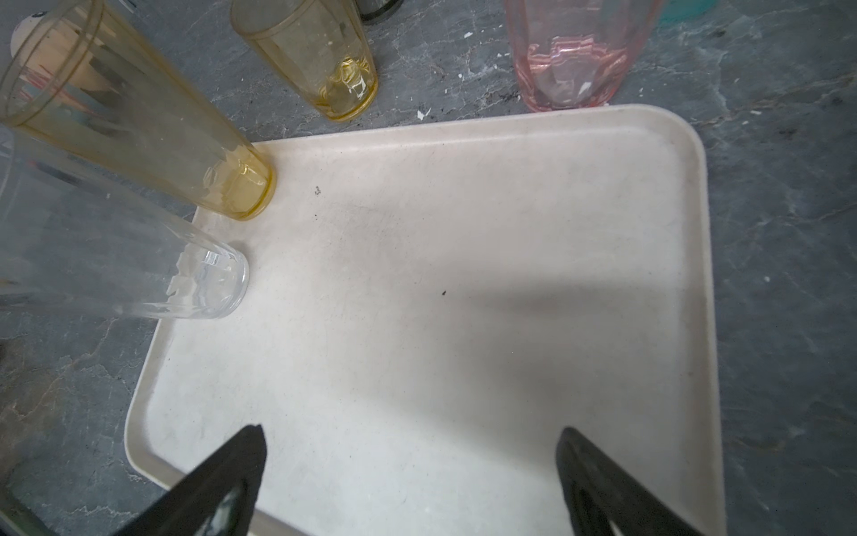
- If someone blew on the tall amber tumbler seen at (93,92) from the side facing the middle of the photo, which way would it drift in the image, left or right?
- left
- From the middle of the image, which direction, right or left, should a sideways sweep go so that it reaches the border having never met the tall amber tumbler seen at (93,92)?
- right
